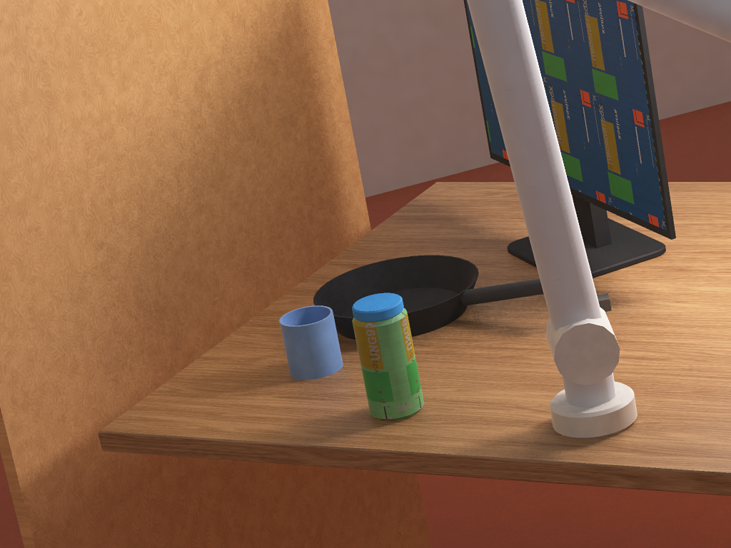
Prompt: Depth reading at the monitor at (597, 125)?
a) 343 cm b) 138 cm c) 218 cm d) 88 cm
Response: a

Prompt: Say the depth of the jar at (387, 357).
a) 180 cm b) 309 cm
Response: b

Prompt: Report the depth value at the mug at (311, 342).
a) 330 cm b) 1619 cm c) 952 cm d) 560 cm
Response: a

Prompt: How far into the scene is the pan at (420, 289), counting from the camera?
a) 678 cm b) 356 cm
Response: b

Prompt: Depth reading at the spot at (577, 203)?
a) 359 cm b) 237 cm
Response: a

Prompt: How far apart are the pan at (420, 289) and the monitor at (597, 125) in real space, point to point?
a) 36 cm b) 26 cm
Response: a

